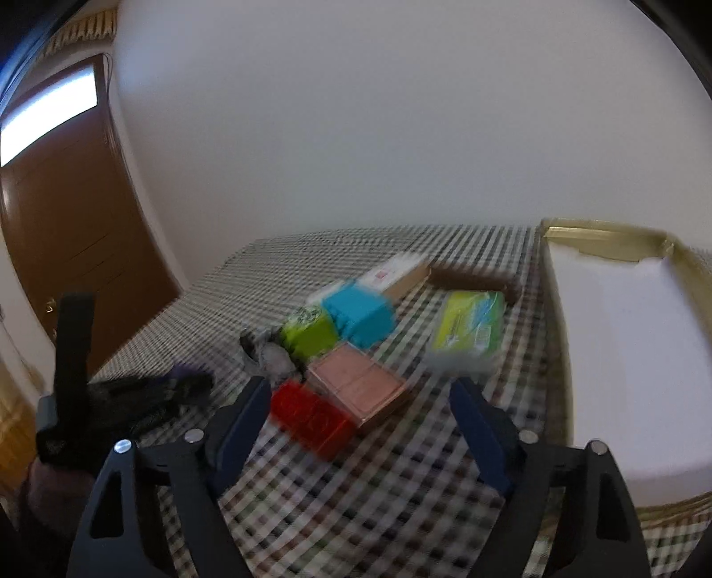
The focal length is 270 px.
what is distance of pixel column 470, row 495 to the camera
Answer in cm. around 10.8 centimeters
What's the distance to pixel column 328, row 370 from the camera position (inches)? around 7.4 inches
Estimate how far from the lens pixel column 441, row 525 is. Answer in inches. around 3.9 inches
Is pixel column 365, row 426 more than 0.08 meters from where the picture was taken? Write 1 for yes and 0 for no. 1
